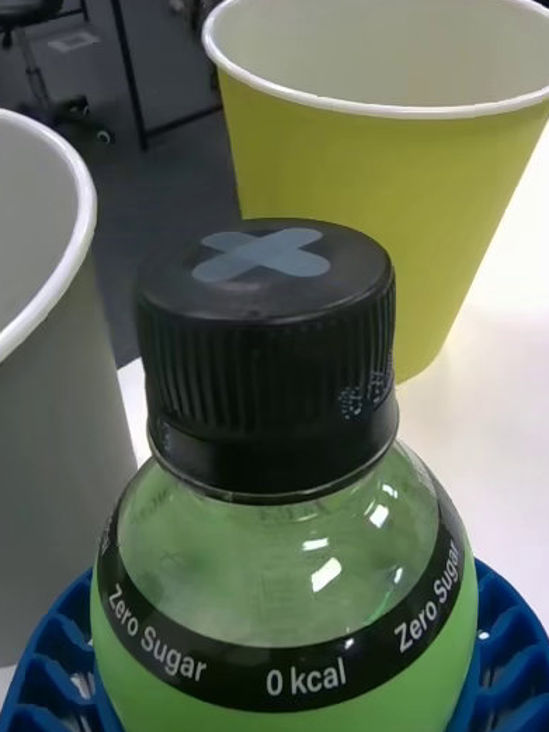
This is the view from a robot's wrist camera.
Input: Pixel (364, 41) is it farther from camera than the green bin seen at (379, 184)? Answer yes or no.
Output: yes
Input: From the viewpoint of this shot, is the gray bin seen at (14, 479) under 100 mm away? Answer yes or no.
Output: no
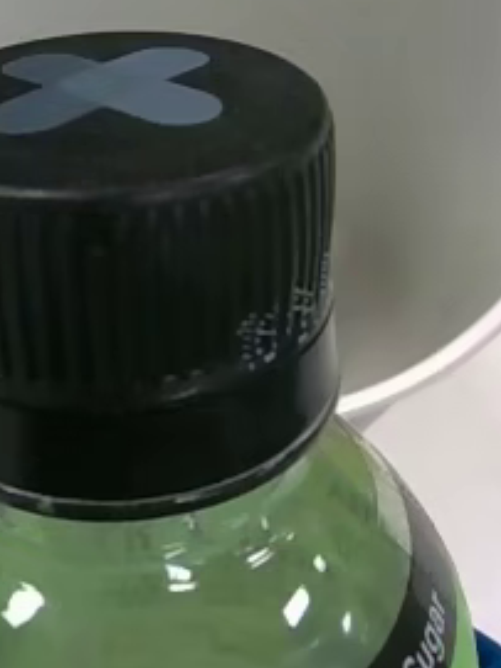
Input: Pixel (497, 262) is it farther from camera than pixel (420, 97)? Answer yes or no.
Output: no
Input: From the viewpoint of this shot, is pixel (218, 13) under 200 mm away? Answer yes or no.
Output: no
